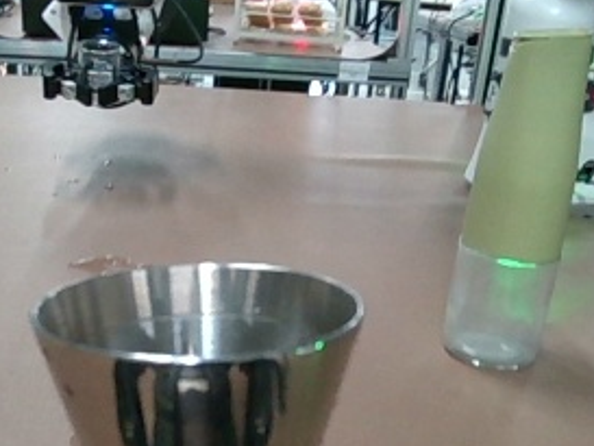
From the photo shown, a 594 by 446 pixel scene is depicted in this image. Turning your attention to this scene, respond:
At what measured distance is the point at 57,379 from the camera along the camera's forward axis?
0.364ft

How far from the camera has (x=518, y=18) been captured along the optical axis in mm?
1040

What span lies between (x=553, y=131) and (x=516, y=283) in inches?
4.21

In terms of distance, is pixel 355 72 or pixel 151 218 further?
pixel 355 72

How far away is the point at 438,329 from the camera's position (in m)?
0.68

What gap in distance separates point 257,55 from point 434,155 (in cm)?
110.4

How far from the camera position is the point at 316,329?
13.5cm

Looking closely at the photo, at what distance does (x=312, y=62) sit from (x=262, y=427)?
2.25 meters

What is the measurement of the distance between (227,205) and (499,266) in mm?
411

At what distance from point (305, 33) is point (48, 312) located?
8.112 feet

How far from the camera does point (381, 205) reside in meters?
1.01

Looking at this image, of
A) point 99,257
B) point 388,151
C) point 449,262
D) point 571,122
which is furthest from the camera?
point 388,151

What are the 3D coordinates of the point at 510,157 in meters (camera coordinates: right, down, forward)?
(0.142, -0.042, 0.580)

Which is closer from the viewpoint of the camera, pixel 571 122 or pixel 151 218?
pixel 571 122

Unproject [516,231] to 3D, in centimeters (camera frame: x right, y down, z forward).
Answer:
(15.0, 0.7, 58.6)

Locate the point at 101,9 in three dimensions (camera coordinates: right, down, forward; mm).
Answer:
(-220, -236, 969)

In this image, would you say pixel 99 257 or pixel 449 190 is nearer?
pixel 99 257

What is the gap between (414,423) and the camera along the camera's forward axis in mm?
531

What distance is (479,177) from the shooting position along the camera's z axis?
60.5cm

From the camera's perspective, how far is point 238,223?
0.89 m

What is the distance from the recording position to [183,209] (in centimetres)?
91.9

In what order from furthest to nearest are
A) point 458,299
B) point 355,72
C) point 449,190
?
point 355,72 → point 449,190 → point 458,299

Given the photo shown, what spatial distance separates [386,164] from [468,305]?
600mm
